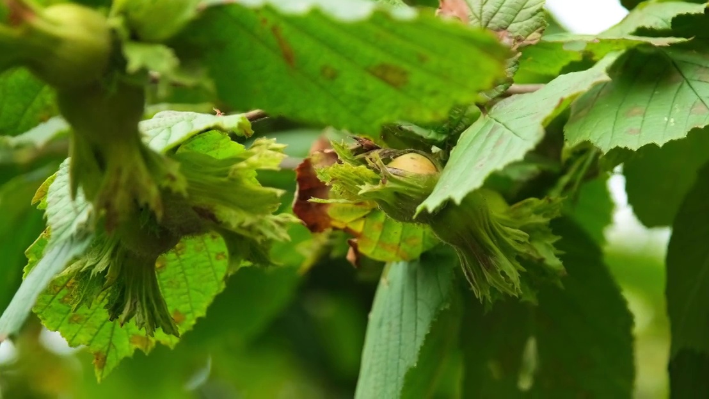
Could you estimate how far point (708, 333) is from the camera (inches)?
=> about 19 inches
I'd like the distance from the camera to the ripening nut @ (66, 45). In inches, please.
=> about 12 inches
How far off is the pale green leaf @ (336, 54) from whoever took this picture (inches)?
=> about 14 inches
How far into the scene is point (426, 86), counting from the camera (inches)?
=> about 13 inches
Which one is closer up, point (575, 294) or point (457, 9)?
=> point (457, 9)
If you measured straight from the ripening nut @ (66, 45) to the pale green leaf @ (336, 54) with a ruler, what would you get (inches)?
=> about 3 inches
